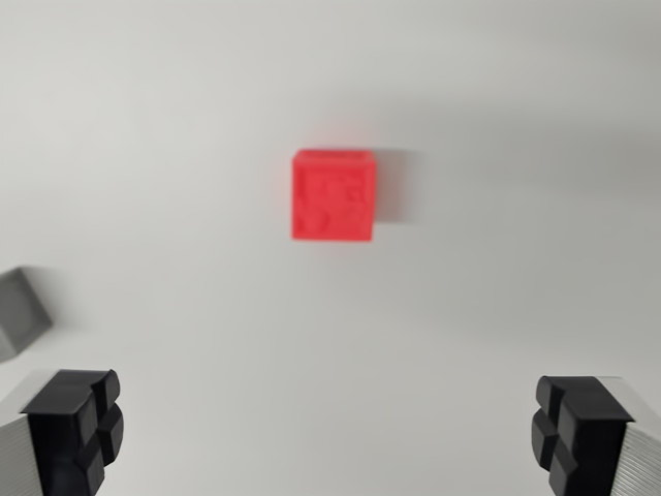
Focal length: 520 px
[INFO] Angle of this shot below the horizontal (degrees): 74 deg
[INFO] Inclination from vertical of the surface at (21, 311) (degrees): 1 deg
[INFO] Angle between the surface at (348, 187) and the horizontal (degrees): 3 deg
